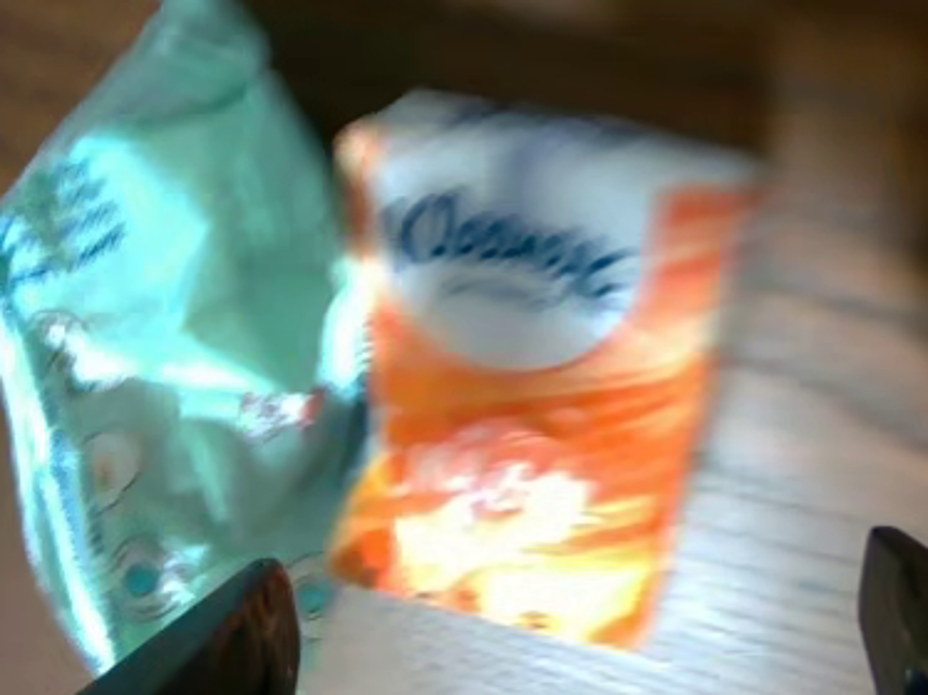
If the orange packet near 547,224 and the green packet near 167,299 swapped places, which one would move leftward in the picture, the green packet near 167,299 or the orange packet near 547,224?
The orange packet.
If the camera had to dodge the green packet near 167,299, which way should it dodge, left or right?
Right.
